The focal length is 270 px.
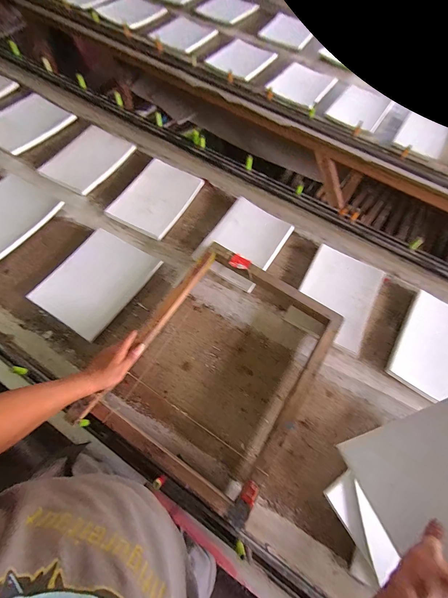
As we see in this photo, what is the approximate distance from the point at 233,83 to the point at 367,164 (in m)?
0.611

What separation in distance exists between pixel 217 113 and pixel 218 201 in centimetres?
89.2

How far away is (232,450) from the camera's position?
0.590 metres

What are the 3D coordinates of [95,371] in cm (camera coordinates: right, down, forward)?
(-26.0, 14.6, 54.7)

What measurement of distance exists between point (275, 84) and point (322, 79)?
0.226 m

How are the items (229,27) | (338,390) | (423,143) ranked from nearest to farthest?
(338,390)
(423,143)
(229,27)

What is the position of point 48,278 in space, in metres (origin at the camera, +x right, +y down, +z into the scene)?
(-0.460, -0.055, 0.711)

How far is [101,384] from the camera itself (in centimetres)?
54.5

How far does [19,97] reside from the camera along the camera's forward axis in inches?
38.29

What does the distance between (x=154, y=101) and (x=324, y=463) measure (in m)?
1.784

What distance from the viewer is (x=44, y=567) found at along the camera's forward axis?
0.252 meters

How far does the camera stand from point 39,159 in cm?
87.9

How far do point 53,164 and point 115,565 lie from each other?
101.7cm

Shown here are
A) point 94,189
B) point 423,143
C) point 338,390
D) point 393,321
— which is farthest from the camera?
point 423,143

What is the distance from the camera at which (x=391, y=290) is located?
0.758m

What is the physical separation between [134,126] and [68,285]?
658 mm

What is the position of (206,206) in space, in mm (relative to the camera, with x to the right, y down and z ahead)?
(-56, -289, 848)

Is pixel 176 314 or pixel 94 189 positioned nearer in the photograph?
pixel 176 314

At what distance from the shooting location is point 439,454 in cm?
55.6

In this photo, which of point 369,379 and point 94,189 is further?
point 94,189

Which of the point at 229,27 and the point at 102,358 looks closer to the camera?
the point at 102,358

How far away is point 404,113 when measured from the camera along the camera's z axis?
3.423ft

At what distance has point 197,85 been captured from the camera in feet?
3.553
